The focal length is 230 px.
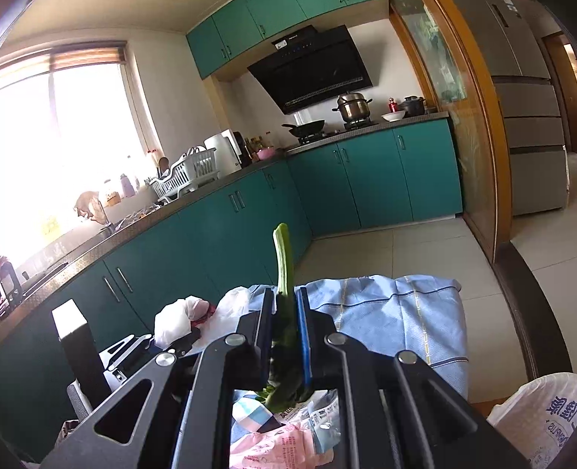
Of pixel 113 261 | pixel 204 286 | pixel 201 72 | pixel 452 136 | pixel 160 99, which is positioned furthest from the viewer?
pixel 201 72

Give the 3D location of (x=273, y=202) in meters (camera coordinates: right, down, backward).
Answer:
(-0.099, -0.209, -1.519)

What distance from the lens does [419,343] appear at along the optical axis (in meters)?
0.292

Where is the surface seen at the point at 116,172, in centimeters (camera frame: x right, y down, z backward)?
(-107.6, -39.2, -111.4)

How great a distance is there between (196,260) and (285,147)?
1.597m

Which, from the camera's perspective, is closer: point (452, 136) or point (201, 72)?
point (452, 136)

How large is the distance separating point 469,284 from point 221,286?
122.5 cm

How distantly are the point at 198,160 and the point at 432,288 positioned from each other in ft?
3.668

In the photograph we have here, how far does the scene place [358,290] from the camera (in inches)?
18.83

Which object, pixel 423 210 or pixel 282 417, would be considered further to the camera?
pixel 423 210

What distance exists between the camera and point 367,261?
1.433 meters

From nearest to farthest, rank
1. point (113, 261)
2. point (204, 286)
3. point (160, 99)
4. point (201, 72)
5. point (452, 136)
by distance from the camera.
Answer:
point (113, 261), point (204, 286), point (452, 136), point (160, 99), point (201, 72)

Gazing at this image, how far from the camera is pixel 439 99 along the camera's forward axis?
123.5 centimetres

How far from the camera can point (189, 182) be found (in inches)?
41.46

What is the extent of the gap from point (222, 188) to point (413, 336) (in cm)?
104.6

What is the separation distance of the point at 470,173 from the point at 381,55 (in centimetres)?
130.7

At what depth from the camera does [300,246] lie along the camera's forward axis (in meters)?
1.772

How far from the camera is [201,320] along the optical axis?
237mm

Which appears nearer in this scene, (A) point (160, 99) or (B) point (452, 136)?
(B) point (452, 136)

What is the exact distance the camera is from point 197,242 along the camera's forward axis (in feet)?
3.081

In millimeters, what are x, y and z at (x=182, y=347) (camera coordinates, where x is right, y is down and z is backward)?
(-114, 122, -209)

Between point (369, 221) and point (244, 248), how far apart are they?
40.45 inches

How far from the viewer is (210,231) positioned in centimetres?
101.8
